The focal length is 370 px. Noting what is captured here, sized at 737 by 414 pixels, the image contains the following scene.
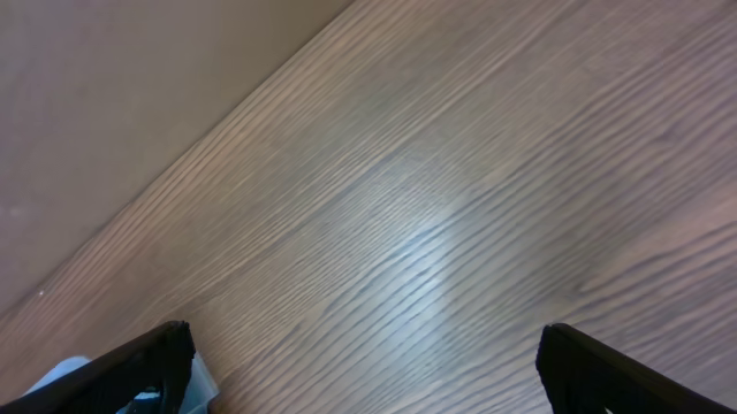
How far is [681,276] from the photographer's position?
1.020 ft

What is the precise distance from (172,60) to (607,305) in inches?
18.21

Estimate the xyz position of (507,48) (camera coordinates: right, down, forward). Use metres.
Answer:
(0.143, -0.157, 0.373)

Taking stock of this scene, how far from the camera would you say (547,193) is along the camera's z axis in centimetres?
34.7

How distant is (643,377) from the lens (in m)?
0.064

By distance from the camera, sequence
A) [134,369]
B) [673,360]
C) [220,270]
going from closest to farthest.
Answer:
[134,369] < [673,360] < [220,270]

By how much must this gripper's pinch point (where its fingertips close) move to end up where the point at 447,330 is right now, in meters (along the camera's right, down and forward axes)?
(0.079, 0.085, 0.263)

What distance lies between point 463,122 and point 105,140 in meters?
0.376

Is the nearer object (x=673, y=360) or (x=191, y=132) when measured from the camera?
(x=673, y=360)

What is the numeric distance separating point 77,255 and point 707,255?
69.8cm

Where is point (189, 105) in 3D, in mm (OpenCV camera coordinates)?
(-196, -112, 416)

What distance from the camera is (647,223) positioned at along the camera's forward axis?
1.056 feet

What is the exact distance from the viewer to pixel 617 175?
1.091ft

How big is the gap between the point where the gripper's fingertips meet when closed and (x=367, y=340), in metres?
0.300

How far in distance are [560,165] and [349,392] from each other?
0.993 feet

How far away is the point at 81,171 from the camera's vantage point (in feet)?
1.337

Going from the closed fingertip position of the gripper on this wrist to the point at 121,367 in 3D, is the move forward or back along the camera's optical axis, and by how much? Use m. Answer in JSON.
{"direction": "back", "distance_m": 0.026}

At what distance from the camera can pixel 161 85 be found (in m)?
0.378

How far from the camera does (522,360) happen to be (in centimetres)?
33.7

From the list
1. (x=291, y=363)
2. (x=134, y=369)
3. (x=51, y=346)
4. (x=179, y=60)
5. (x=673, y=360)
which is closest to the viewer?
(x=134, y=369)

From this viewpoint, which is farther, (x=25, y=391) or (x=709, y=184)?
(x=25, y=391)

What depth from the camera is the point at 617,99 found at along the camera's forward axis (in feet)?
1.115

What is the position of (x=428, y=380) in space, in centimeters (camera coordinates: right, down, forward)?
(6.1, 16.8, 35.7)

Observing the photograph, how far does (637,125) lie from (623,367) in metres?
0.346

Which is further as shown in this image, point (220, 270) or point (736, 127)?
point (220, 270)

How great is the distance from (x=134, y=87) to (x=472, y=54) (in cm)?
34.0

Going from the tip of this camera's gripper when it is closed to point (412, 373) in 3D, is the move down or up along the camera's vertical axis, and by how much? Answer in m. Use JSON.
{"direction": "down", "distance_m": 0.128}
